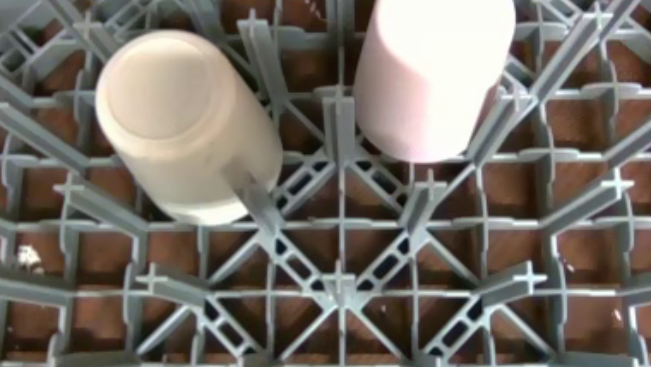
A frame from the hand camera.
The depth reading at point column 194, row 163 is 23.0 cm.
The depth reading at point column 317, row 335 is 29.3 cm.
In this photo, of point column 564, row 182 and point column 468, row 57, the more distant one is point column 564, row 182.
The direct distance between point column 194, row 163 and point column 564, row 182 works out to 20.3 cm.
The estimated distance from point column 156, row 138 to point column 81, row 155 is 11.2 cm.
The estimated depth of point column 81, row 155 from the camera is 30.9 cm.
